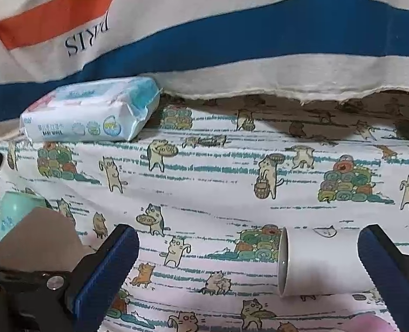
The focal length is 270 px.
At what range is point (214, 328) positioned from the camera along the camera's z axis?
23.7 cm

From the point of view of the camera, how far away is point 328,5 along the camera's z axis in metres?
0.20

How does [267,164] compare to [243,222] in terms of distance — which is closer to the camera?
[267,164]

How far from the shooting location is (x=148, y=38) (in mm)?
332

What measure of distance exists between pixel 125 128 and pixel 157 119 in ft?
0.31

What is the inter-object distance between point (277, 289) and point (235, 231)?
95 mm

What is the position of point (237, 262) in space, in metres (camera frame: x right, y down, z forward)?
(0.040, 0.129, 0.336)

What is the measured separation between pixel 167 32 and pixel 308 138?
23.6 cm

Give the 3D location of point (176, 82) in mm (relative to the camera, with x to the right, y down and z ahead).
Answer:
(-42, -117, 361)

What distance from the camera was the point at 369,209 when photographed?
294mm

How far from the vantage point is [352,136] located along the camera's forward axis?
0.33 m

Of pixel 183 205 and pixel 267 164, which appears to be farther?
pixel 183 205

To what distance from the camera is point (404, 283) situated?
60 mm

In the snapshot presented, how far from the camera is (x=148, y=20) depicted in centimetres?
31.7

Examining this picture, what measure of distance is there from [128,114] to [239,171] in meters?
0.15

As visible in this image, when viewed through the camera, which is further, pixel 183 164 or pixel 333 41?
pixel 183 164

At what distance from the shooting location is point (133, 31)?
1.094 ft
